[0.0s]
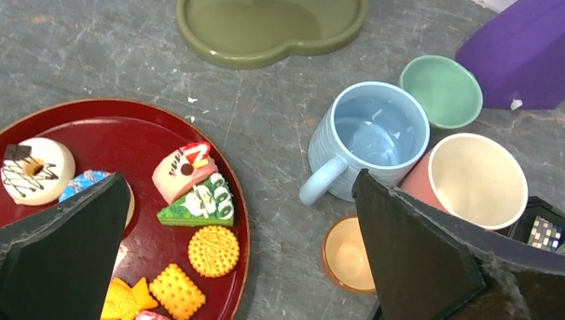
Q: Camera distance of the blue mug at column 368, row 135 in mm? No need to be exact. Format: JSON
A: {"estimate_mm": 449}
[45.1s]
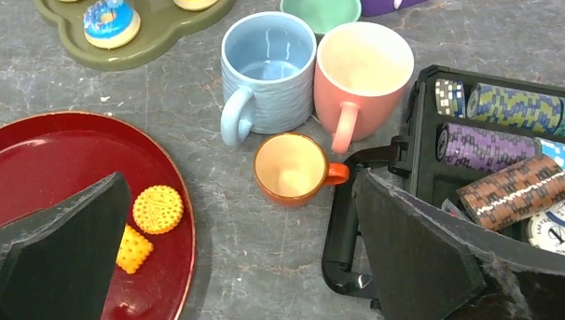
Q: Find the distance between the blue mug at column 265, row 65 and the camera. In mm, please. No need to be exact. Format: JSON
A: {"estimate_mm": 442}
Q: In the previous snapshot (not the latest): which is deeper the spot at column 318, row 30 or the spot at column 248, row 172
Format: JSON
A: {"estimate": "spot at column 318, row 30"}
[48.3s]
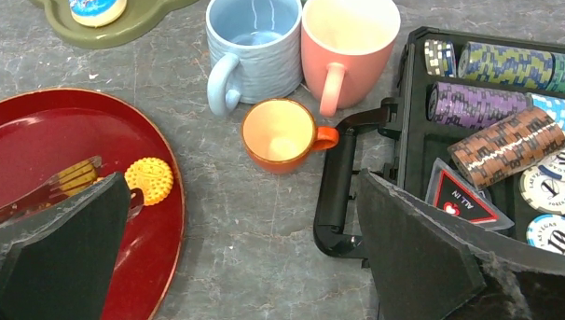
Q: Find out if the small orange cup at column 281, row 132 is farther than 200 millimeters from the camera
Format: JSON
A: {"estimate": true}
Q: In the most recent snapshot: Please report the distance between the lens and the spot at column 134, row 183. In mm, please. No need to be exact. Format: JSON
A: {"estimate_mm": 368}
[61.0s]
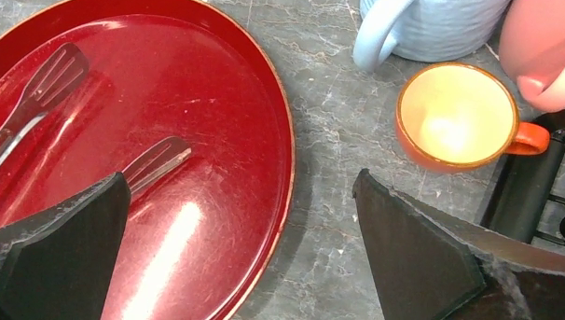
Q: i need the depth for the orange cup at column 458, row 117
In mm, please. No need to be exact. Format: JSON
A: {"estimate_mm": 241}
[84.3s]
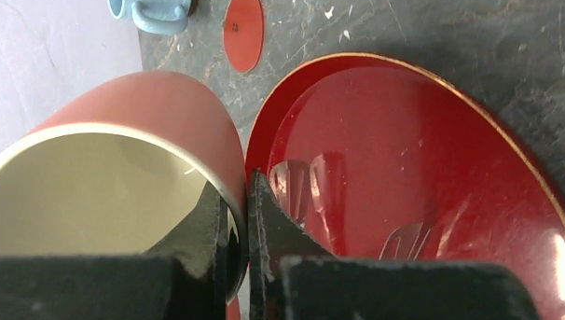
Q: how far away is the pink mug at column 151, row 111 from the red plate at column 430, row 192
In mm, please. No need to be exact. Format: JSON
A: {"estimate_mm": 202}
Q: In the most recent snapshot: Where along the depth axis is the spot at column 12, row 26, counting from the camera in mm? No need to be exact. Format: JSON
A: {"estimate_mm": 647}
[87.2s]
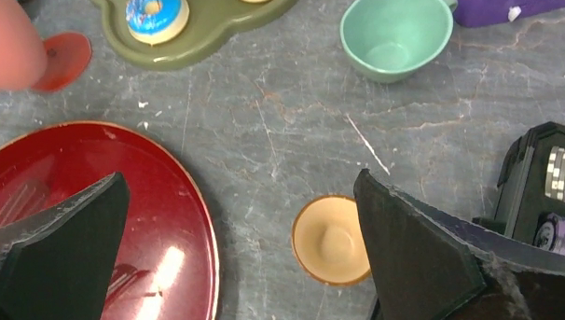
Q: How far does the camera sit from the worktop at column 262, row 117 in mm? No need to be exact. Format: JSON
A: {"estimate_mm": 394}
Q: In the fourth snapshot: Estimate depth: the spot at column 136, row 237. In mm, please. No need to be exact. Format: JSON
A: {"estimate_mm": 284}
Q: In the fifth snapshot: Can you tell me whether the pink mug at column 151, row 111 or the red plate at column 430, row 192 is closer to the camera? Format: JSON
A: {"estimate": "pink mug"}
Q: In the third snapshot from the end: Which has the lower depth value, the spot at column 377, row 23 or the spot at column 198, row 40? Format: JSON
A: {"estimate": "spot at column 377, row 23"}
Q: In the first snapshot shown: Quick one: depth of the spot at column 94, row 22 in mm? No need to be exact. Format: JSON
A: {"estimate_mm": 480}
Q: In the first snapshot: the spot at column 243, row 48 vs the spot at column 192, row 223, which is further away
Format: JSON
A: {"estimate": "spot at column 243, row 48"}
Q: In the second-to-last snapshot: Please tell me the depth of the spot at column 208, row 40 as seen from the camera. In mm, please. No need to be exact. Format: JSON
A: {"estimate_mm": 481}
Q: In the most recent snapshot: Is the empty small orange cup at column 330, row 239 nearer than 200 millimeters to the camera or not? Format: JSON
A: {"estimate": false}
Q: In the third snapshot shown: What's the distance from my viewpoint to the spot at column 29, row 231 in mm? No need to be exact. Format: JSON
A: {"estimate_mm": 85}
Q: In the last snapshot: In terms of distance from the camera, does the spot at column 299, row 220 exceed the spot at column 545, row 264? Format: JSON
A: {"estimate": true}
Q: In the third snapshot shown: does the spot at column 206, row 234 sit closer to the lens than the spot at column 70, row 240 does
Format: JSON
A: {"estimate": false}
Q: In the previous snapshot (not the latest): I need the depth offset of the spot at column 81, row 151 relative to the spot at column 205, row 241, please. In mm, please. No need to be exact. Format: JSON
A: {"estimate_mm": 67}
